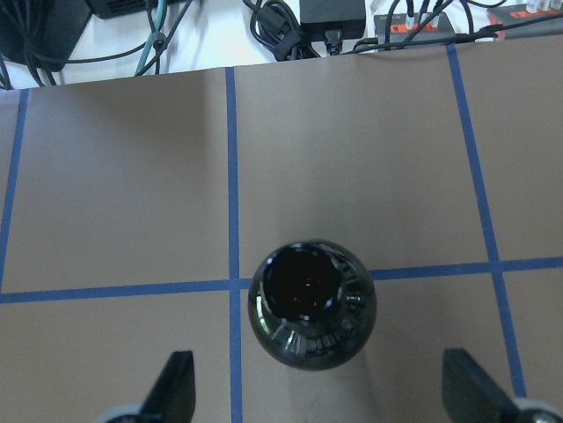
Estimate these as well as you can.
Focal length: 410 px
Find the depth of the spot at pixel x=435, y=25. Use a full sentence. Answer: Along the camera's viewing axis, the spot at pixel x=435, y=25 is 0.495 m out.
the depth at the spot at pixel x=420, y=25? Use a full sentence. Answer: The spot at pixel x=420, y=25 has a depth from the camera of 0.463 m.
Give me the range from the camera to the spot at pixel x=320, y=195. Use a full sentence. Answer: The camera is separated from the spot at pixel x=320, y=195 by 0.403 m.
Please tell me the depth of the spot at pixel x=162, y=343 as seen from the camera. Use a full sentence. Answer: The spot at pixel x=162, y=343 sits 0.374 m from the camera.
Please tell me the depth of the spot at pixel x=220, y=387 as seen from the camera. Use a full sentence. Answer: The depth of the spot at pixel x=220, y=387 is 0.359 m.
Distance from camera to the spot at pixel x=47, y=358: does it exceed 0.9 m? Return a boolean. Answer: False
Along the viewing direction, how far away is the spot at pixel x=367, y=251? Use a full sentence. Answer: The distance from the camera to the spot at pixel x=367, y=251 comes out to 0.383 m.
